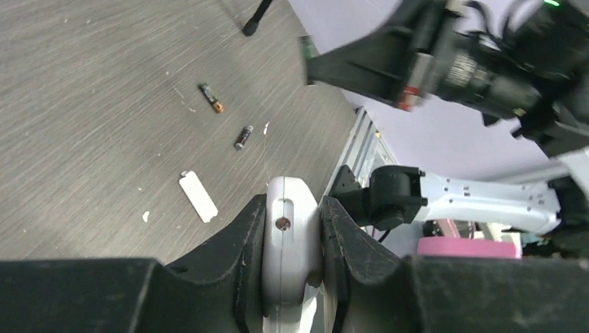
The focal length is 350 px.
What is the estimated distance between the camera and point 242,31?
1.778 feet

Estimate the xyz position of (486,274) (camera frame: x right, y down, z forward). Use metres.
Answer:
(0.019, 0.010, 0.034)

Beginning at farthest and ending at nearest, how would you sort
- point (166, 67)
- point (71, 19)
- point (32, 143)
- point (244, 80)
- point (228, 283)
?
1. point (244, 80)
2. point (166, 67)
3. point (71, 19)
4. point (32, 143)
5. point (228, 283)

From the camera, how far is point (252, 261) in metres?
0.092

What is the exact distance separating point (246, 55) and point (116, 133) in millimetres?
257

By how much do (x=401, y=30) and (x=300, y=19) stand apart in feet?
1.552

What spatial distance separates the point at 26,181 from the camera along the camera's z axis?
0.906ft

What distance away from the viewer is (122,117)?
0.352 metres

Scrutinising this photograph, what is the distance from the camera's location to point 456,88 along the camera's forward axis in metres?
0.306

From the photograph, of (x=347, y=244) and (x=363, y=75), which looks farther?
(x=363, y=75)

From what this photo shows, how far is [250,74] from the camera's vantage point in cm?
53.0

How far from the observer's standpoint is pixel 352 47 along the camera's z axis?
0.297 metres

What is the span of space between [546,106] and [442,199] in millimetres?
204

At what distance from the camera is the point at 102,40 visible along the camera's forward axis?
357 millimetres

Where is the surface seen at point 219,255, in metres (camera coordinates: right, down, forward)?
(-0.018, 0.021, 0.083)

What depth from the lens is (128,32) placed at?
1.255 feet

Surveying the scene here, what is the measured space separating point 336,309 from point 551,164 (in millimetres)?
864

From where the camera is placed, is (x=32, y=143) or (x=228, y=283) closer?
(x=228, y=283)

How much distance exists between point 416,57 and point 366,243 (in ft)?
0.771

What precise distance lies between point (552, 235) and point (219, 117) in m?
0.491

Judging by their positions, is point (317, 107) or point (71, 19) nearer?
point (71, 19)

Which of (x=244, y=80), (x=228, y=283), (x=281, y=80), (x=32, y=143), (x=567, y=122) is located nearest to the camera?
(x=228, y=283)

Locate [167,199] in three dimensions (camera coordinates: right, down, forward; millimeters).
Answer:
(-133, 34, 368)
